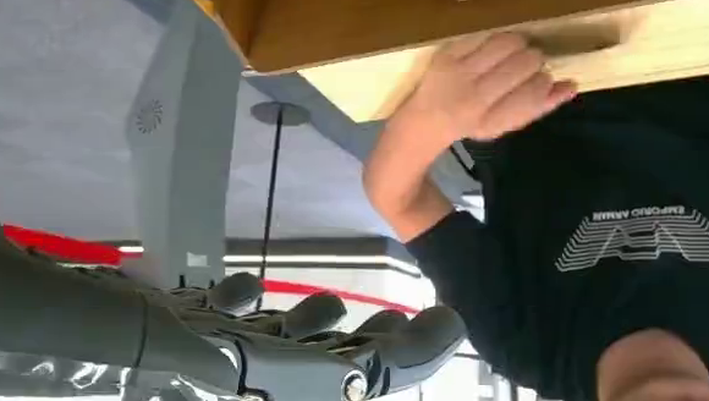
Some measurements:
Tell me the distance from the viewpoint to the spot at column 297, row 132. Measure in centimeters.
284.5 cm.
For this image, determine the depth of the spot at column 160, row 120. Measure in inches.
49.7 in.
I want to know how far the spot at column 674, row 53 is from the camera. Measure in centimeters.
46.1 cm.
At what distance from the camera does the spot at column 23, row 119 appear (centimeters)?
277.2 cm.
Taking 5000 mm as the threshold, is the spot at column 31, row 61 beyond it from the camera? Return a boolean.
False
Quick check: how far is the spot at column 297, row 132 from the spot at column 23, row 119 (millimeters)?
1532 mm.
